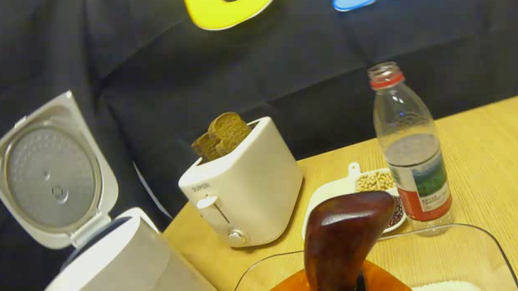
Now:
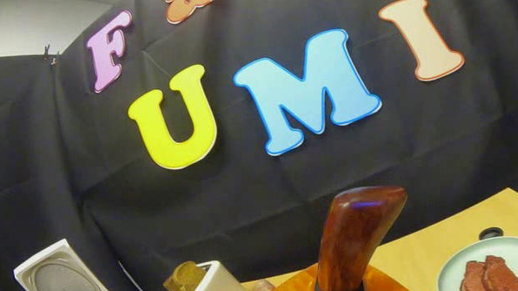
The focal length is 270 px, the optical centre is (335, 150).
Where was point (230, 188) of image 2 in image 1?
[284, 51]
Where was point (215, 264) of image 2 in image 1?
[263, 121]
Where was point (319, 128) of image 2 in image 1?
out of view
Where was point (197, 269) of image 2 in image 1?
[241, 125]
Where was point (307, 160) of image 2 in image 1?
[377, 21]
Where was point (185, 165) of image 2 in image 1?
[234, 23]
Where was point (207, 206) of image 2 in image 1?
[252, 74]
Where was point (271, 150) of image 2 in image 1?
[339, 6]
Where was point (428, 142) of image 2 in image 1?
[502, 23]
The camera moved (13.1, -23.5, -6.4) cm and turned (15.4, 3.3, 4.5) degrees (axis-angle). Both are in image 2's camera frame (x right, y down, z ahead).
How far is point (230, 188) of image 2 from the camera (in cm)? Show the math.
Match in image 1: (284, 51)
Lens distortion: too large to triangulate
Depth by eye ~ 78.5 cm
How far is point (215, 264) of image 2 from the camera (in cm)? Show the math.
Match in image 1: (263, 121)
Lens distortion: too large to triangulate
Depth by eye ~ 55.1 cm
